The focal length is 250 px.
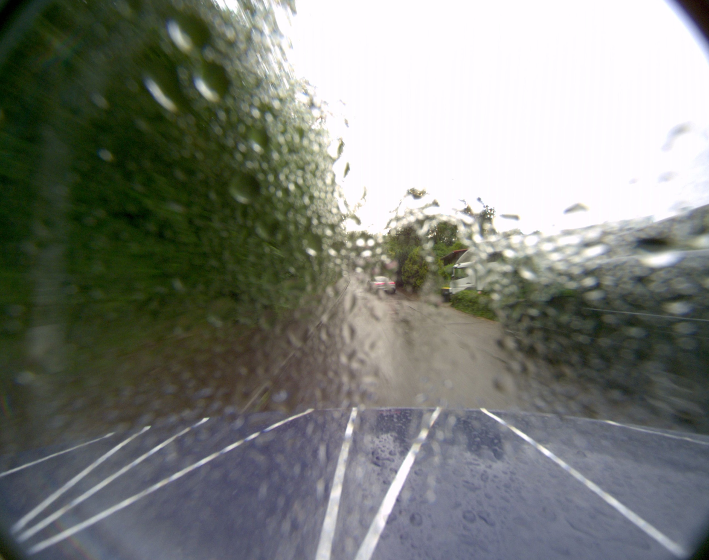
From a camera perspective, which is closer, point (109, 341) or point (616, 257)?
point (109, 341)

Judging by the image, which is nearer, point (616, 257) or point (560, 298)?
point (560, 298)

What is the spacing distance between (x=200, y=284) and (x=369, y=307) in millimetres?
11842

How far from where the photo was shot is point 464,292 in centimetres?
1399

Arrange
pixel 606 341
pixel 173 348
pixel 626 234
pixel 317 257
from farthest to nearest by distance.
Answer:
1. pixel 317 257
2. pixel 626 234
3. pixel 173 348
4. pixel 606 341

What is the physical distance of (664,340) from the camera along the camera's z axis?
107 inches

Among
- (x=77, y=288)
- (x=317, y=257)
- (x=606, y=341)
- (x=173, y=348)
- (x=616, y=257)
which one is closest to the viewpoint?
(x=77, y=288)

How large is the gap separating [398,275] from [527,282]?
1447 cm

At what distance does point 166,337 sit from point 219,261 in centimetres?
192

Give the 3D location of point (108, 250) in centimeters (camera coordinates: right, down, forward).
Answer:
(-312, -40, 314)

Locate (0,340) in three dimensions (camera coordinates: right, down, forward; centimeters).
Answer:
(-326, 53, 229)

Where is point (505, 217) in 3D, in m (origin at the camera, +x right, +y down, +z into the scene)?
(47.68, -20.82, 79.56)

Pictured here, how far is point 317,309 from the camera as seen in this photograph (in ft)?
39.2

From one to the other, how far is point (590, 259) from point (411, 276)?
11.0m

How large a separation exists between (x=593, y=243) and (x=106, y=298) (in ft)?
47.4

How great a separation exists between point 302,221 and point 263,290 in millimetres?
2203

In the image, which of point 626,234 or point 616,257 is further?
point 626,234

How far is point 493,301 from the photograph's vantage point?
10171mm

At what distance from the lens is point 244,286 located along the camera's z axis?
6.00 m

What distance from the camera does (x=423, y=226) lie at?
65.4m

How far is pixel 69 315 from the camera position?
2.66 m

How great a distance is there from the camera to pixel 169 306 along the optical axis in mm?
3905

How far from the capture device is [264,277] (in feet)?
24.9
